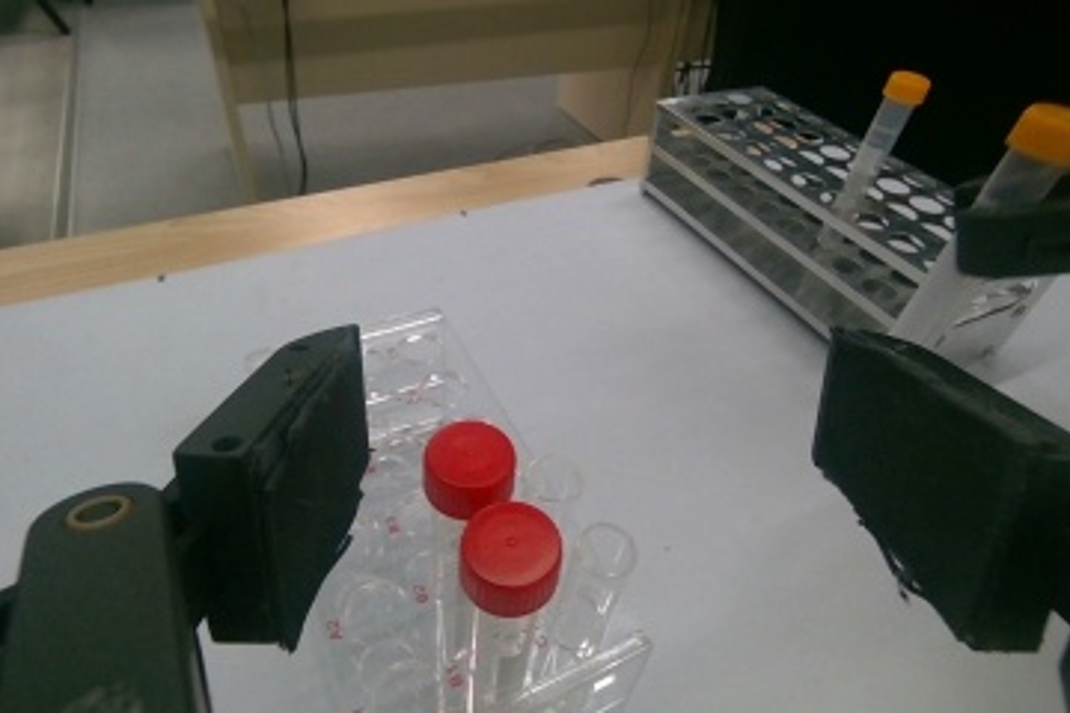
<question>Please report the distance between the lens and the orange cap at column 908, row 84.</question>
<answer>It's about 0.351 m away.</answer>
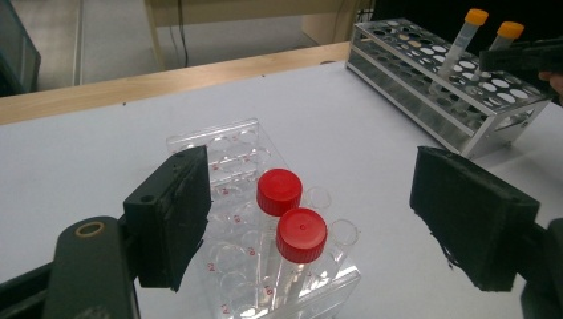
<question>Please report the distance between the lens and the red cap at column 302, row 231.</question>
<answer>It's about 0.117 m away.</answer>
